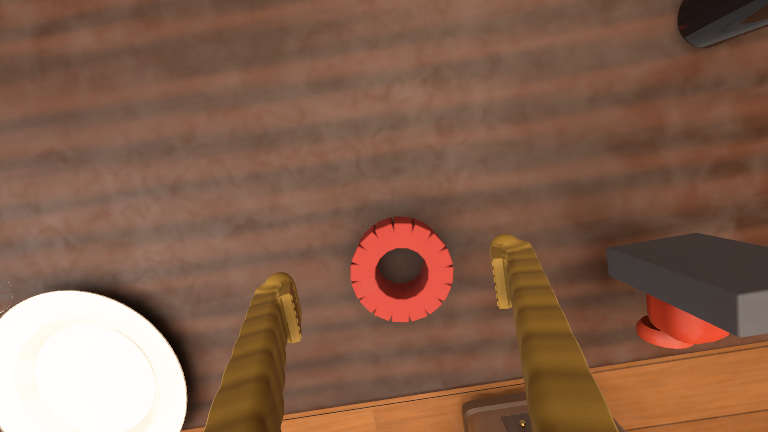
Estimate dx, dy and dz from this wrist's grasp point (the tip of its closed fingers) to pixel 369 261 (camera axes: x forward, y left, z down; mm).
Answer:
(98, 22, 2)

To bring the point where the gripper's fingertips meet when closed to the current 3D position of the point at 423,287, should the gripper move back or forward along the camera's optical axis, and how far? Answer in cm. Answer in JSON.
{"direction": "forward", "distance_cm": 10.4}

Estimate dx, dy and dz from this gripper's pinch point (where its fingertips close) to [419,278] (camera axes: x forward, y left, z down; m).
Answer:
(0.136, -0.035, 0.027)

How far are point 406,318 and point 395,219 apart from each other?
0.356ft

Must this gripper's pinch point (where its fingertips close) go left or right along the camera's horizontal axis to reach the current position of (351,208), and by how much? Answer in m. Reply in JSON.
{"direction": "left", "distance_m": 0.046}

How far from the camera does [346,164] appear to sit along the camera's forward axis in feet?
1.187

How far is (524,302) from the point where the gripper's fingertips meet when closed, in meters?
0.111

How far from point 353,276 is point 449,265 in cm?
10.3

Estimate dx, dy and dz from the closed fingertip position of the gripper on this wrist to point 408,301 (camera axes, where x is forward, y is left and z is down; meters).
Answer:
(0.104, -0.019, 0.046)

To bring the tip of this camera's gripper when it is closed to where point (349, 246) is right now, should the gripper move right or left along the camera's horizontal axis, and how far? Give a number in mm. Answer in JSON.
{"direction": "left", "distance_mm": 49}

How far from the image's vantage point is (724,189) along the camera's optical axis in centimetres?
36.0

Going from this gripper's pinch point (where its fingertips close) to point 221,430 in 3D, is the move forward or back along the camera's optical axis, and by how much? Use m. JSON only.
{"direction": "back", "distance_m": 0.140}

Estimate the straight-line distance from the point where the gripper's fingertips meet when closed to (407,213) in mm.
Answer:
150

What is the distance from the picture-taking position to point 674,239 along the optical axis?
0.298 metres

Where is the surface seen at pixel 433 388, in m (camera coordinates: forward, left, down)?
(0.402, -0.065, 0.225)

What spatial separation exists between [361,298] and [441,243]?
0.105 meters

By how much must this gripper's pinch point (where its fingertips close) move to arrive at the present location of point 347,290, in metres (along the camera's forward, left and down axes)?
(0.155, 0.053, 0.046)

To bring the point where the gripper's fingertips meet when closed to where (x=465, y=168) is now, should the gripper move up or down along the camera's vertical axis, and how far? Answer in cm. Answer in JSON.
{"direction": "up", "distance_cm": 10.2}

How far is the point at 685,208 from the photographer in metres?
0.363

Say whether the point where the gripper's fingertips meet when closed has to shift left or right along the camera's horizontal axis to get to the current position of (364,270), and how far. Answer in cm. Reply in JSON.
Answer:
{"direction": "left", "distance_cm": 2.8}
